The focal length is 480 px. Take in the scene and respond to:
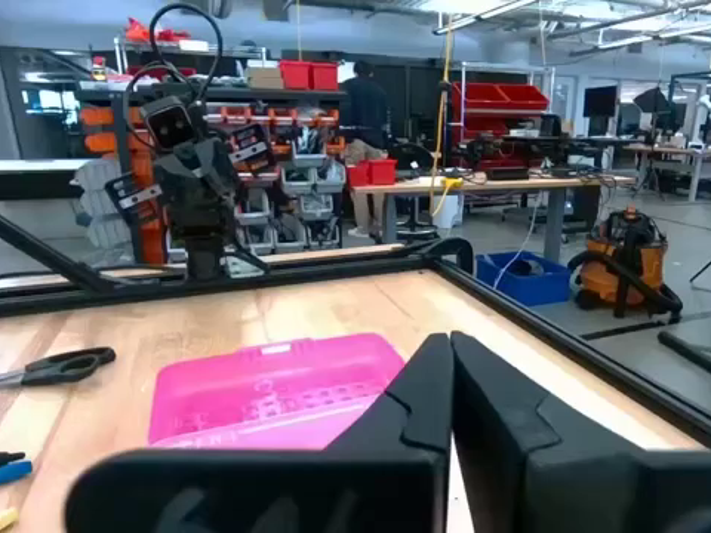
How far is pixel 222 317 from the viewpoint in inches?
25.24

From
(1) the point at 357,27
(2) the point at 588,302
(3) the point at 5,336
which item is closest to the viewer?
(3) the point at 5,336

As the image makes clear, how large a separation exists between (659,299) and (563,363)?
2.517 meters

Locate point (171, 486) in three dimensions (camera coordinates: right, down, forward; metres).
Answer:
(-0.014, 0.016, 0.037)

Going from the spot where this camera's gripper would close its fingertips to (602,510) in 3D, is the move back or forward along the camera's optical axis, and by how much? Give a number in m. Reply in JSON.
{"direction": "back", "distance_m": 0.069}

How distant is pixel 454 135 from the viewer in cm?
365.7

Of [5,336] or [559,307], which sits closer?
[5,336]

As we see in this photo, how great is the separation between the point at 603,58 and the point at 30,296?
19.580 ft

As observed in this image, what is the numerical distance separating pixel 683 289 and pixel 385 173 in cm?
212.3

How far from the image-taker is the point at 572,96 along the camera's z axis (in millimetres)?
4766

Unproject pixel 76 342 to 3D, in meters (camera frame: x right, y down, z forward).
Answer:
(-0.320, 0.088, 0.583)

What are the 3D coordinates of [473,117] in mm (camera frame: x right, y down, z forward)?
(954, -1200, 3795)

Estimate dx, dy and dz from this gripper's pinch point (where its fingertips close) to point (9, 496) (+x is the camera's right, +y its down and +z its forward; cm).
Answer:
(-25.5, 13.8, 24.0)

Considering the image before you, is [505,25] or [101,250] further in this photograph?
[505,25]

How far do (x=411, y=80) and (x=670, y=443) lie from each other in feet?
14.014

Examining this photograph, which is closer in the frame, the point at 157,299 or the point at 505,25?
the point at 157,299

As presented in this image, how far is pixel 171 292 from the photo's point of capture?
71.8 cm

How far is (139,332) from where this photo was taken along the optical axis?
0.604m

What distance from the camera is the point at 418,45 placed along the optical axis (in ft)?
16.321

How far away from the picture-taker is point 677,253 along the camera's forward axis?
3.651 metres

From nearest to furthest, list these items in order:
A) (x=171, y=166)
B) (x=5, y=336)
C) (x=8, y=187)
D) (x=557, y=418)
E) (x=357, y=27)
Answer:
1. (x=557, y=418)
2. (x=171, y=166)
3. (x=5, y=336)
4. (x=8, y=187)
5. (x=357, y=27)

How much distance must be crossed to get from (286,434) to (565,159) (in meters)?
3.621

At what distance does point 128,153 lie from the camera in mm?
2450

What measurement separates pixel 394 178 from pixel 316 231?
522 mm

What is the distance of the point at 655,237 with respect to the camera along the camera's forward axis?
2573 millimetres

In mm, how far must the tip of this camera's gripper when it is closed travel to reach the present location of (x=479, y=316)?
528

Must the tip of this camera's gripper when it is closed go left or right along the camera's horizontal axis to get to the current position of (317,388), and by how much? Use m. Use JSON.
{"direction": "left", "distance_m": 0.055}
